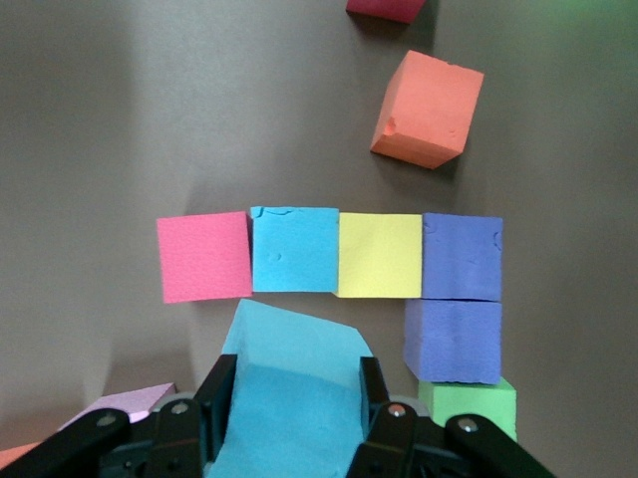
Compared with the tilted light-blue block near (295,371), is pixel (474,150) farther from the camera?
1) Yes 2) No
1
